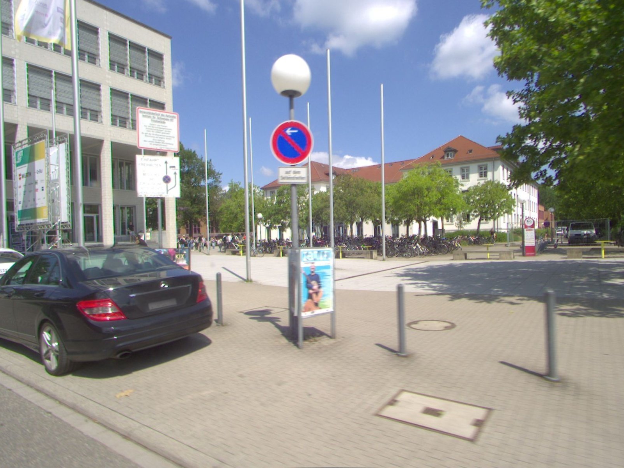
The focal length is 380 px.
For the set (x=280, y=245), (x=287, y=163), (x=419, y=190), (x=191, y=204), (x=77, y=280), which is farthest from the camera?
(x=191, y=204)

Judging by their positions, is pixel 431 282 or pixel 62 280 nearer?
pixel 62 280

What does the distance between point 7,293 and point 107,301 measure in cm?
236

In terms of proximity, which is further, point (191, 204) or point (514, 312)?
point (191, 204)

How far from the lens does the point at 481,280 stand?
37.6 ft

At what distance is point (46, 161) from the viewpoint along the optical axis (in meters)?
15.2

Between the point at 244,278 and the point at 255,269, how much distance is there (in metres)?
3.47

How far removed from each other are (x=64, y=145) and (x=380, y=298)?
14228 millimetres

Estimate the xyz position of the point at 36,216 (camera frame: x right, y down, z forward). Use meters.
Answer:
(-11.02, -0.66, 15.92)

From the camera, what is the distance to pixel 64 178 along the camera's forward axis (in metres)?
15.9

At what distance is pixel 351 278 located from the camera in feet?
46.0

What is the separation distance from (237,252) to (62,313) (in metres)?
28.3

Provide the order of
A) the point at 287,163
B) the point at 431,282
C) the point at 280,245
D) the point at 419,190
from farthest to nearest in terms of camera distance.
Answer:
the point at 280,245
the point at 419,190
the point at 431,282
the point at 287,163

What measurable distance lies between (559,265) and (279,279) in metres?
11.0

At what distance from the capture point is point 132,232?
37557 millimetres

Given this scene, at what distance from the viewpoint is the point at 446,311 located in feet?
23.5

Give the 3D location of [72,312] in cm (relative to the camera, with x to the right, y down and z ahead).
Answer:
(-261, 82, 429)

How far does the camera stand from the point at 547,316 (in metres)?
6.22

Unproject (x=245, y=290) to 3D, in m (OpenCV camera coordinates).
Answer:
(-1.91, 1.59, 11.21)

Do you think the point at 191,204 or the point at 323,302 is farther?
the point at 191,204

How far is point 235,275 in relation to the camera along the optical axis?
1587 centimetres

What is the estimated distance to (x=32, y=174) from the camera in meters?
16.1

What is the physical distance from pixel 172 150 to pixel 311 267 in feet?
13.8
